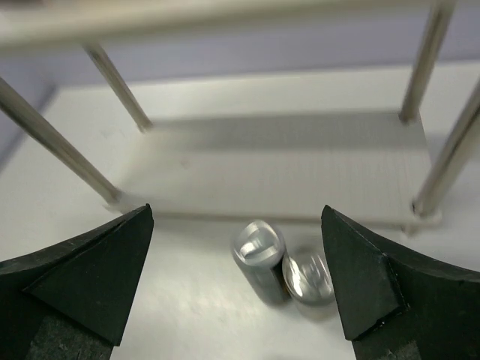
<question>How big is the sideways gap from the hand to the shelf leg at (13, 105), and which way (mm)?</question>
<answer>249 millimeters left.</answer>
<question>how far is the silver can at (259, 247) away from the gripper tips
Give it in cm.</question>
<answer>16.8 centimeters.</answer>
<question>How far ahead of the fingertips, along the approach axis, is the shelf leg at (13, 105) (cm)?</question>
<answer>18.1 centimeters.</answer>
